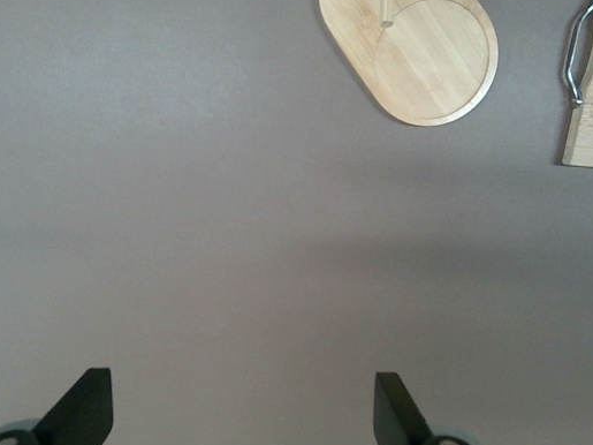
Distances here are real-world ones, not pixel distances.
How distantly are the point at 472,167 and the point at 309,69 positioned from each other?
0.214 metres

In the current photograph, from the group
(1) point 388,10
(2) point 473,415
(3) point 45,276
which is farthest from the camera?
(2) point 473,415

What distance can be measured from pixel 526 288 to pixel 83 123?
0.555 meters

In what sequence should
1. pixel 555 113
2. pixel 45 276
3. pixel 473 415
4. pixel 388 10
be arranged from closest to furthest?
pixel 388 10, pixel 555 113, pixel 45 276, pixel 473 415

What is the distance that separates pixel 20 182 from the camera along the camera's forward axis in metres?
0.509

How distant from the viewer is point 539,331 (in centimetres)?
55.9

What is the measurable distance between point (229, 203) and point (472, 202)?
0.918ft

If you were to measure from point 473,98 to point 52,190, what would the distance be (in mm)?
488

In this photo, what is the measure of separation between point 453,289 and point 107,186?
42.9 cm

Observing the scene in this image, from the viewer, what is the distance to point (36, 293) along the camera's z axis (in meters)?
0.541

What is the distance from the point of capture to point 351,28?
0.473 m

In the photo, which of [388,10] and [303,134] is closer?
[388,10]

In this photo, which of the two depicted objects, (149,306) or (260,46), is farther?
(149,306)

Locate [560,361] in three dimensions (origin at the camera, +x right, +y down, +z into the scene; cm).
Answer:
(32.8, 17.3, 56.9)

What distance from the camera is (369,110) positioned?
498 mm

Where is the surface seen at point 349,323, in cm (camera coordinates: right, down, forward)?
(6.5, 12.4, 55.4)

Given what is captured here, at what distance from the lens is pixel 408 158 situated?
0.510 m

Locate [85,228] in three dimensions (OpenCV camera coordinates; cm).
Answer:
(-25.4, 0.8, 52.3)

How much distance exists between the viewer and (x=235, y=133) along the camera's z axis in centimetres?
50.1

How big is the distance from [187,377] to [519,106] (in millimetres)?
511

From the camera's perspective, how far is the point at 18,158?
0.503 metres

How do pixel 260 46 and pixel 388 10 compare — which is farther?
pixel 260 46

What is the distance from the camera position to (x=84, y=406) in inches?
4.95
